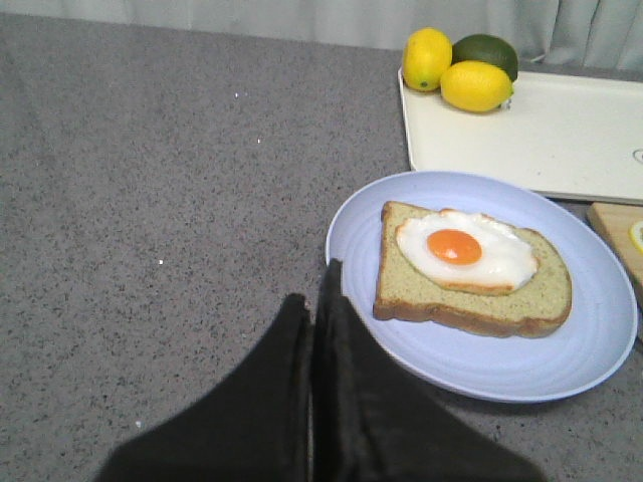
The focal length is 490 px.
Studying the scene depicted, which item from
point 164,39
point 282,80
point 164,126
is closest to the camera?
point 164,126

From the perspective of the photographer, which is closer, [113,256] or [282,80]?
[113,256]

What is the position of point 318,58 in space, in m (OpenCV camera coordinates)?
(-0.005, -0.224, 0.690)

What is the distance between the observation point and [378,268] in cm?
39.2

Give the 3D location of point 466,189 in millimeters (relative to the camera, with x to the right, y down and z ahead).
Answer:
(133, -27, 454)

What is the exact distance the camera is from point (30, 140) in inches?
19.52

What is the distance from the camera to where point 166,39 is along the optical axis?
0.698m

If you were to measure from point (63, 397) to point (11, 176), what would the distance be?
0.244 metres

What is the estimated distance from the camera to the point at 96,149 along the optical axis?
49.2 cm

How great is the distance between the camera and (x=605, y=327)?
35.4cm

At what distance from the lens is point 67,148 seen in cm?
49.0

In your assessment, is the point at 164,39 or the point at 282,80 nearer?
the point at 282,80

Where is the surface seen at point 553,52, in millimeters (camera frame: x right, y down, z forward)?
(338, -243, 728)

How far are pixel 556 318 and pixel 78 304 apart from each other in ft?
1.104

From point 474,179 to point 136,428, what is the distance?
0.336 metres

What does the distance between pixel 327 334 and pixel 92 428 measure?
0.812 ft

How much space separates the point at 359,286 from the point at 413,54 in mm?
354

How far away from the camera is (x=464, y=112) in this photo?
23.59 inches

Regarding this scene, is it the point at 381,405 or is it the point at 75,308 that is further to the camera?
the point at 75,308

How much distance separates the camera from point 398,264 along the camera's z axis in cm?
37.1

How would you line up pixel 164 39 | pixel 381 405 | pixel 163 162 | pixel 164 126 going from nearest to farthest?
pixel 381 405 < pixel 163 162 < pixel 164 126 < pixel 164 39

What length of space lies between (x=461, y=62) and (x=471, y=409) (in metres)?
0.417

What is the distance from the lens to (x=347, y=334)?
10.0 cm
